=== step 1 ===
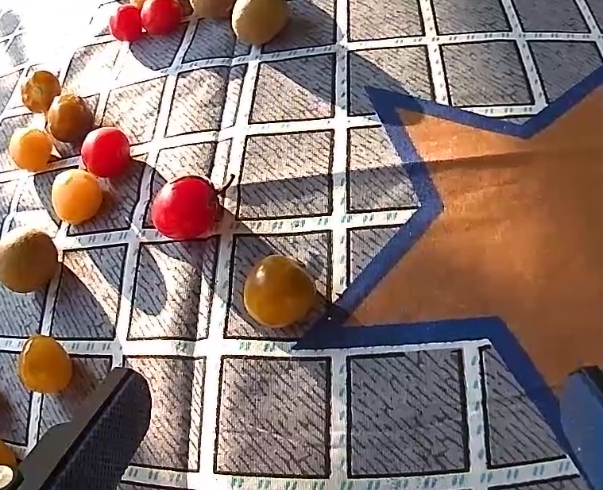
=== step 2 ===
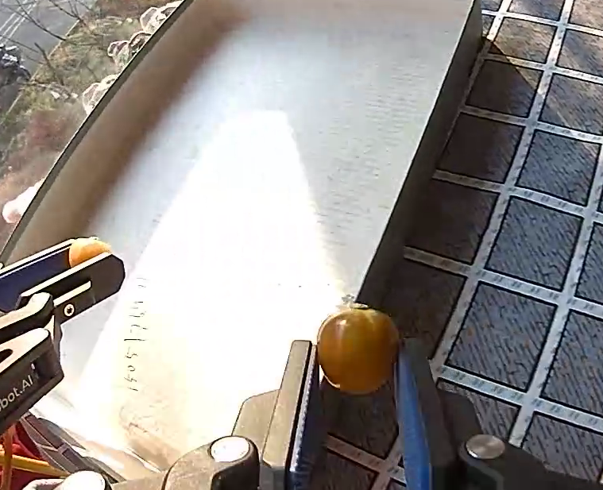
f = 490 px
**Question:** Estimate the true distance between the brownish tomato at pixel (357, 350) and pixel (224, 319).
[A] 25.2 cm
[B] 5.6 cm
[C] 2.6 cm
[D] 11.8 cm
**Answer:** [D]

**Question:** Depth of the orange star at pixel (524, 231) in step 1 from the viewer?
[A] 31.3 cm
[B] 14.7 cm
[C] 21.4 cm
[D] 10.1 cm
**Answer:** [B]

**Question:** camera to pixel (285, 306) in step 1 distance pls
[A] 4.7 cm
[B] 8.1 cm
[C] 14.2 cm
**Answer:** [C]

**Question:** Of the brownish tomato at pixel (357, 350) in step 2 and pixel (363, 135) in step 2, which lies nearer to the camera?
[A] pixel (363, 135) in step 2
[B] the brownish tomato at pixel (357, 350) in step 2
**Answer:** [B]

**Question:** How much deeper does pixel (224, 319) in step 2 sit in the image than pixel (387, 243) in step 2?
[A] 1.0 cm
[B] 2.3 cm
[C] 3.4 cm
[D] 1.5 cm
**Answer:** [C]

